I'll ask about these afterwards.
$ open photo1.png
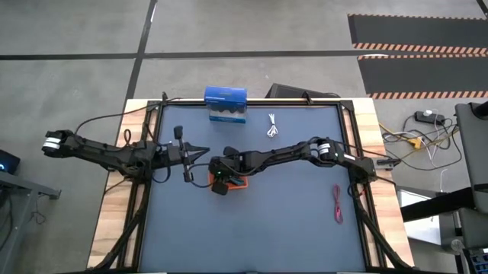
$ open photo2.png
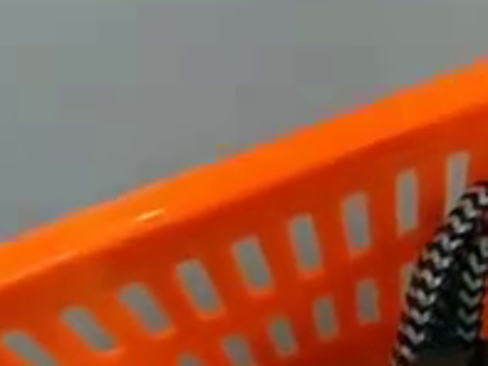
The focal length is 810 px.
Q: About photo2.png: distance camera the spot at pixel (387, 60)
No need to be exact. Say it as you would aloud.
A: One hundred forty-one millimetres.
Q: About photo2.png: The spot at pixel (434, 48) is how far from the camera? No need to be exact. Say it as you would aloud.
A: One hundred forty-one millimetres.
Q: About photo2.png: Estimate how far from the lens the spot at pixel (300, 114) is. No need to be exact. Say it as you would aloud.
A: One hundred forty millimetres.
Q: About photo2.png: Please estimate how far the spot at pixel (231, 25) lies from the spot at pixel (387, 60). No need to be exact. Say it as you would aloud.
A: Twenty-eight millimetres.
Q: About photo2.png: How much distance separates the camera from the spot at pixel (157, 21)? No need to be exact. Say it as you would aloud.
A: One hundred fifty millimetres.
